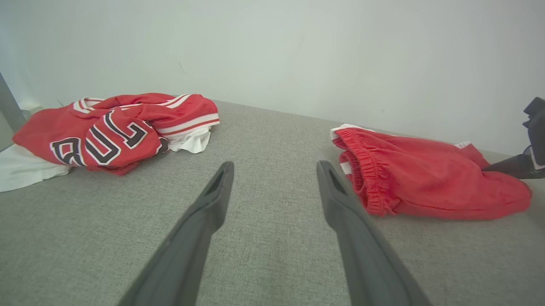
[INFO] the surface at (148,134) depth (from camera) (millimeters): 237
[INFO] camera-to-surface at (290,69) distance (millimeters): 556
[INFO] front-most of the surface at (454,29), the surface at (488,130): surface at (454,29)
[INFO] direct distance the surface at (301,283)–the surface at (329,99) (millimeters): 520
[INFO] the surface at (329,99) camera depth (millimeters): 585
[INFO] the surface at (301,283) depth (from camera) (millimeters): 169
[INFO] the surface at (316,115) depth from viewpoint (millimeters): 614
